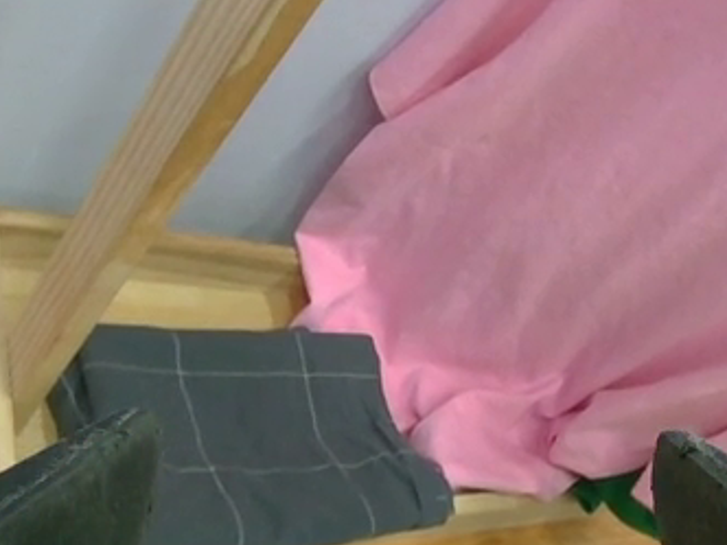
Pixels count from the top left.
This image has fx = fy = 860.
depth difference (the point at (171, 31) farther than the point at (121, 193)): 13.9 cm
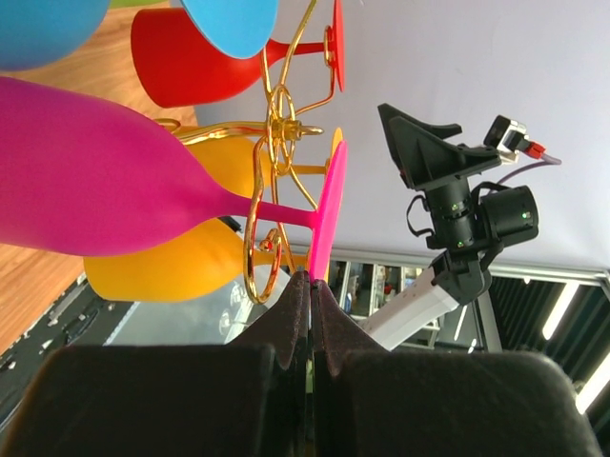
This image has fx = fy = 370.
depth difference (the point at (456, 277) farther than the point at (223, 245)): 23.5 cm
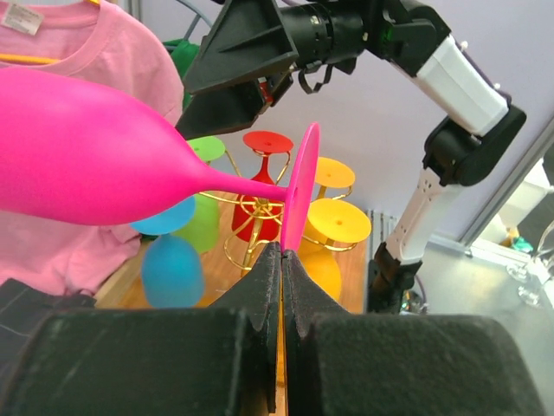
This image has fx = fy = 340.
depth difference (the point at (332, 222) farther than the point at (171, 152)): 21.3 cm
